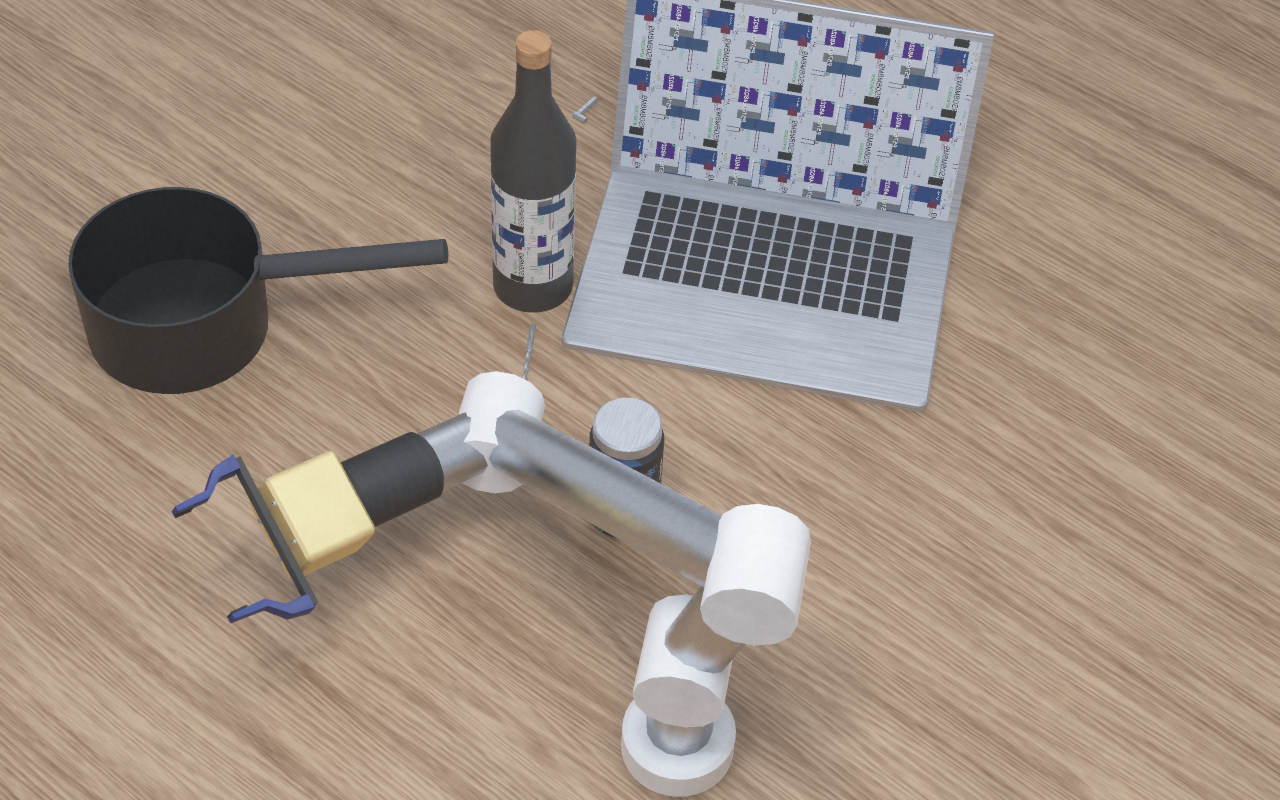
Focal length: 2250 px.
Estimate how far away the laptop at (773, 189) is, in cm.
218.6
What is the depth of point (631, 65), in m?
2.14
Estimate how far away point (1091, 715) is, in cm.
185.3
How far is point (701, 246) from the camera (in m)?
2.15
